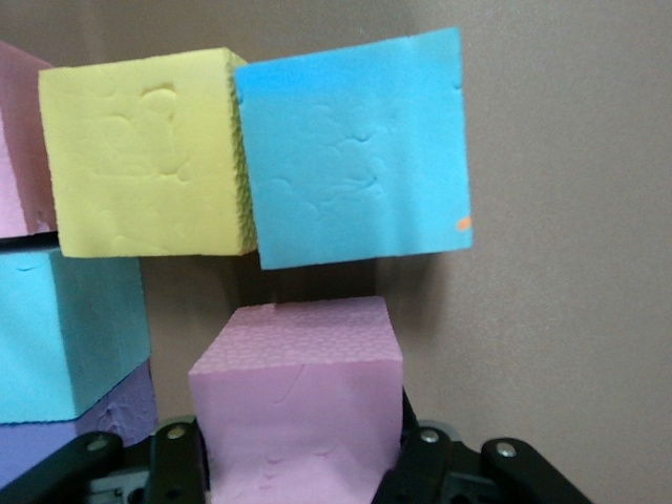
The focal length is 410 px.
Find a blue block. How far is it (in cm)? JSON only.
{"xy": [353, 130], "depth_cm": 10.9}
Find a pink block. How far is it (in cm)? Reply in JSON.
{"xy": [297, 382], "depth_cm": 10.8}
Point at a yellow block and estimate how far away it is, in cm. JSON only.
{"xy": [143, 137], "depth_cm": 11.9}
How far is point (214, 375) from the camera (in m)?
0.108
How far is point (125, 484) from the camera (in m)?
0.103
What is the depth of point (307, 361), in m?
0.108
